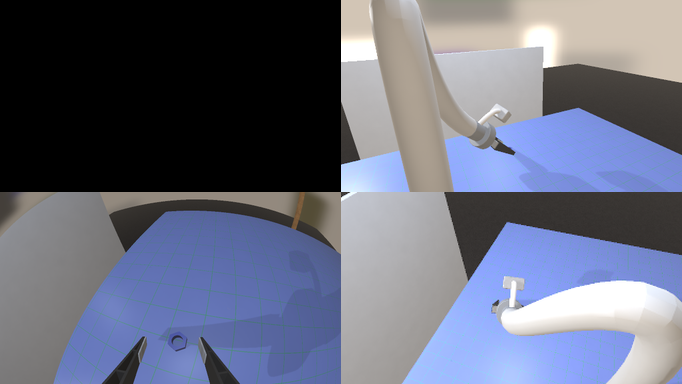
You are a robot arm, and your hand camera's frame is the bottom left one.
In this picture, how far from the camera is pixel column 241, row 310? [mm]
Answer:
Approximately 140 mm
From where this photo was taken, how far away is the nut at column 175, row 336? [mm]
Answer:
Approximately 130 mm
I'm trying to figure out if pixel column 229, row 281 or pixel column 182, row 254 is closer to the camera. Which?
Answer:
Pixel column 229, row 281
